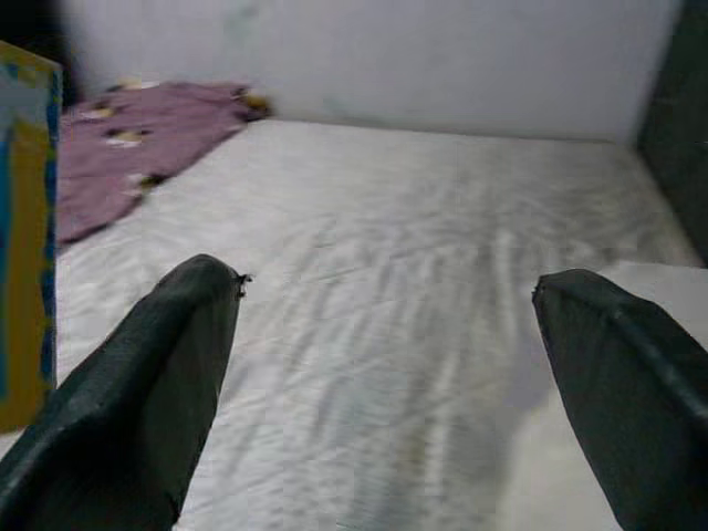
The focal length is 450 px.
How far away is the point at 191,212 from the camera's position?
38.12 inches

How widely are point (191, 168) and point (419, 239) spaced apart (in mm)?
661

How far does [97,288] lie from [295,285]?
33.8cm

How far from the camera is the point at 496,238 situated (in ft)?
2.797

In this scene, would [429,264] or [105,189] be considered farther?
[105,189]

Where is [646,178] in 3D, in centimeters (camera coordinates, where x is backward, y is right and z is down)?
(-101.4, 65.3, -18.1)

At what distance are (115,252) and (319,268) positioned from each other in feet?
1.301

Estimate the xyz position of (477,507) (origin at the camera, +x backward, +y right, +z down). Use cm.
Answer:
(-45.3, 12.2, 24.9)

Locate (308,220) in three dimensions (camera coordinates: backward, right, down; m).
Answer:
(-0.924, -0.096, -0.079)

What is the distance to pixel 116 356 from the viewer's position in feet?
0.200

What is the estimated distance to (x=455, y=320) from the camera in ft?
2.212

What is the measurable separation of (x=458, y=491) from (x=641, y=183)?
0.854m

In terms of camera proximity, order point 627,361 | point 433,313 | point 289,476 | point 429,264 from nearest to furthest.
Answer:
point 627,361
point 289,476
point 433,313
point 429,264

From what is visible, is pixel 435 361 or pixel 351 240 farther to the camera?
pixel 351 240

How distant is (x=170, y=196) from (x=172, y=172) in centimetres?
12.8

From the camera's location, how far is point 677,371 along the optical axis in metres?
0.062

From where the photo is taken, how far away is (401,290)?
0.733 metres

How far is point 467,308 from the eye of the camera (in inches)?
27.45

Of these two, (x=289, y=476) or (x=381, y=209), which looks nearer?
(x=289, y=476)

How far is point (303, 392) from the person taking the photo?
0.571m

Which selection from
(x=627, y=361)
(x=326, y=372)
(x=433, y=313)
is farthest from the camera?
(x=433, y=313)

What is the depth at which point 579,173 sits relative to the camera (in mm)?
1059

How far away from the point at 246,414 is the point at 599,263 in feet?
2.062
